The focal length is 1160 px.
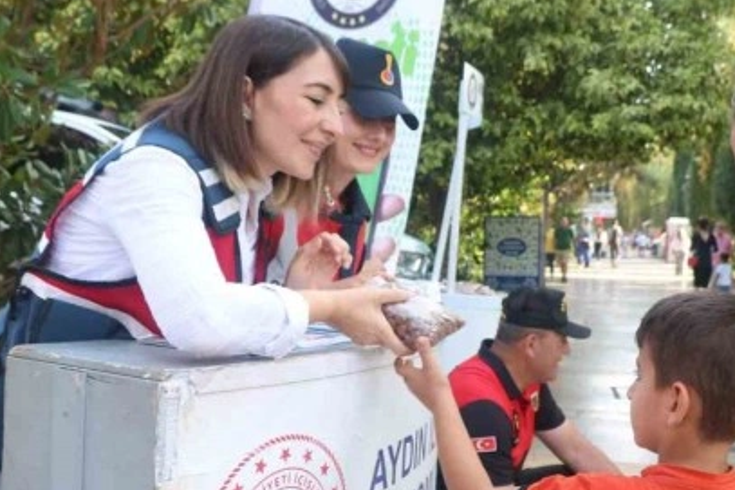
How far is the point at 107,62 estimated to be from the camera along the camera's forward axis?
595 centimetres

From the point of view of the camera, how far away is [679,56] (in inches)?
586

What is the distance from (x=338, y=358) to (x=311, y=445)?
0.14 meters

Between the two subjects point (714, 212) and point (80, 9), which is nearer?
point (80, 9)

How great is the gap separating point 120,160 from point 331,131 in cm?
38

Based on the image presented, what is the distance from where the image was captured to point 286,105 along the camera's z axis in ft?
6.48

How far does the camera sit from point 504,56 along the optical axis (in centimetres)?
1434

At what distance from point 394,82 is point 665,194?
7430 centimetres

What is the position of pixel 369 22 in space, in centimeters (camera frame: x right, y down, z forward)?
(1, -101, 534)

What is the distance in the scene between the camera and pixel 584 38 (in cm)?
1434

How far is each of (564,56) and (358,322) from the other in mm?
13242

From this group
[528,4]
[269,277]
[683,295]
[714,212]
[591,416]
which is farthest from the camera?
[714,212]

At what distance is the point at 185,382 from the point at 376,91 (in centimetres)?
127

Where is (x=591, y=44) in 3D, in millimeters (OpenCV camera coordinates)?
(2793, -2503, 14396)

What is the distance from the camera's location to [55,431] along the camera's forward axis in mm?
1614

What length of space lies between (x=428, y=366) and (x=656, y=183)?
76.8 meters

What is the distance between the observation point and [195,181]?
1.80 metres

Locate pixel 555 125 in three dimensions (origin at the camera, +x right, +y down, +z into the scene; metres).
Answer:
(2.38, -1.51, 14.65)

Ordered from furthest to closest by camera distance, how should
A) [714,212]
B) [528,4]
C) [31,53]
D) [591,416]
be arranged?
1. [714,212]
2. [528,4]
3. [591,416]
4. [31,53]

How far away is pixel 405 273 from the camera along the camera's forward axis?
10436 millimetres

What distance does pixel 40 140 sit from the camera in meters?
5.38

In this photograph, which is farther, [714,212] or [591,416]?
[714,212]

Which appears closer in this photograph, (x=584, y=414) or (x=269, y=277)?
(x=269, y=277)
